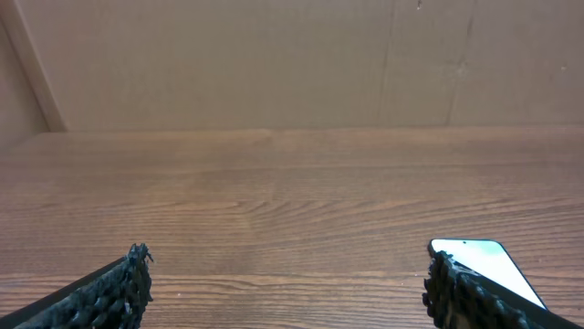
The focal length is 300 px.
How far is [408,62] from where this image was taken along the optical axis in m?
0.562

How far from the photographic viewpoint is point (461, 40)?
0.543 m

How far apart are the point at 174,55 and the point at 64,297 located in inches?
22.65

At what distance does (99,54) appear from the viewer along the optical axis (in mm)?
560

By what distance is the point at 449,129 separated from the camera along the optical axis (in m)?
0.599

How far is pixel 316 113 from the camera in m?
0.612

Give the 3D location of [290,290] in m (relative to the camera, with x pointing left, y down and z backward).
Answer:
(0.002, 0.120, -0.284)

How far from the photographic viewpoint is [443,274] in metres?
0.090

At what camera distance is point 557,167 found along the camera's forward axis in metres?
0.463

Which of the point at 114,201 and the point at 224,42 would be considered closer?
the point at 114,201

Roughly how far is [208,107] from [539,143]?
634 mm

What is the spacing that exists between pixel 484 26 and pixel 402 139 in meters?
0.247

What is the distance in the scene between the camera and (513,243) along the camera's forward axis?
32.9cm

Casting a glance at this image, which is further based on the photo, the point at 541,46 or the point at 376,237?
the point at 541,46

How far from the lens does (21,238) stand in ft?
1.160

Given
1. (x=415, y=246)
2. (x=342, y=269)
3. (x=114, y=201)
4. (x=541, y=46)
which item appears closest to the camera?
(x=342, y=269)

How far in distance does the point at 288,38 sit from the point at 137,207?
1.254 feet

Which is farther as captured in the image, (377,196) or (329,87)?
(329,87)

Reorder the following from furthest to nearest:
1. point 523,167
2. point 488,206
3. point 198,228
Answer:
point 523,167
point 488,206
point 198,228

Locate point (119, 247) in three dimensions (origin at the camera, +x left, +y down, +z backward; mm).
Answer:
(198, 94, -337)

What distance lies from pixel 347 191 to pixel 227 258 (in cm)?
19.1

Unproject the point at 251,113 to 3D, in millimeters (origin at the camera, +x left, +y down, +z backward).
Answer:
(86, -106, -613)

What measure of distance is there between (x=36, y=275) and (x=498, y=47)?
2.532 feet
